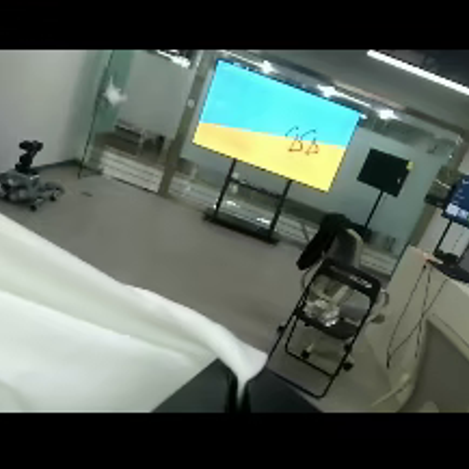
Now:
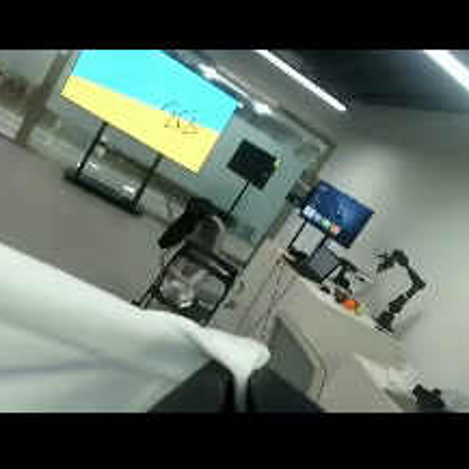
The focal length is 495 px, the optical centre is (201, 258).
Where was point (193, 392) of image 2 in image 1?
on the gripper
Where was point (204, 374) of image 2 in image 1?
on the gripper
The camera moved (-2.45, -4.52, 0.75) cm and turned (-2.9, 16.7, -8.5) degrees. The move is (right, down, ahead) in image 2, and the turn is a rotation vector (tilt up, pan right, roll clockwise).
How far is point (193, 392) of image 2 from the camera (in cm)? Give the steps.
In image 1: it moves with the camera, so can't triangulate
Depth by eye ≈ 12.4 cm
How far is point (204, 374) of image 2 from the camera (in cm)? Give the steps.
In image 1: it moves with the camera, so can't triangulate
Depth by eye ≈ 13.9 cm
